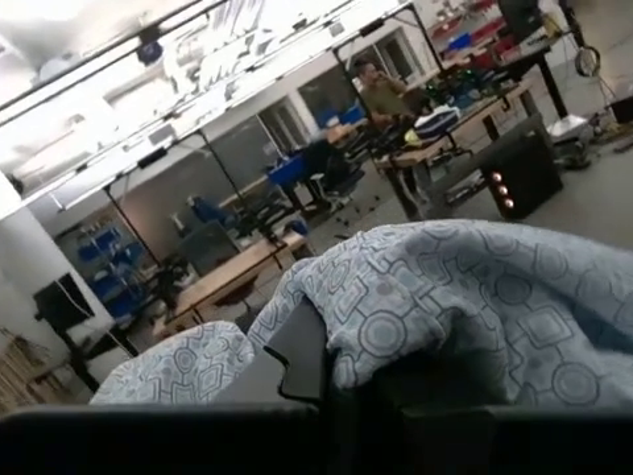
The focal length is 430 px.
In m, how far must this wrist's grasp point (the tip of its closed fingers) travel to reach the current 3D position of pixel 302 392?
0.053

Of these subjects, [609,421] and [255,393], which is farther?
[255,393]

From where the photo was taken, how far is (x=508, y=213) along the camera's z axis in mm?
3615

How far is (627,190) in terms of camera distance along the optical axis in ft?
10.111

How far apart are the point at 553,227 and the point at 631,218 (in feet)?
1.614

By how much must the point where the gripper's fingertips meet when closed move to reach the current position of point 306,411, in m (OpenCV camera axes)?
(-0.007, -0.006, -0.075)

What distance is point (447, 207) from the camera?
153.01 inches

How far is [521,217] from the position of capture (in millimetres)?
3587

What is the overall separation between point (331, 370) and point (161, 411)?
36 millimetres

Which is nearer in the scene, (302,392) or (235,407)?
(235,407)

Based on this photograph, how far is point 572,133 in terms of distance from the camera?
369.1cm

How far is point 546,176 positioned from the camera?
3.546 metres

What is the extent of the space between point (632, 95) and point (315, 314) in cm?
492.0

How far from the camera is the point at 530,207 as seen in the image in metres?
3.582

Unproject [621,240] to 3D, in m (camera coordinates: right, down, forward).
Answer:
(1.867, 0.021, 2.660)

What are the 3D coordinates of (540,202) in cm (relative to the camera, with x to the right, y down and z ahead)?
(184.2, -28.8, 357.9)

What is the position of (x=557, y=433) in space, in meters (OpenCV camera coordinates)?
(0.020, 0.016, 0.035)

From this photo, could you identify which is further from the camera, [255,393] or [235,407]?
[255,393]

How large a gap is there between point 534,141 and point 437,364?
3.932 meters

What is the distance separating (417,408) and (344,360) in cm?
1.4

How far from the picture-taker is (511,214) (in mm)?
3611

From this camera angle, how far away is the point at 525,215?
11.716 feet
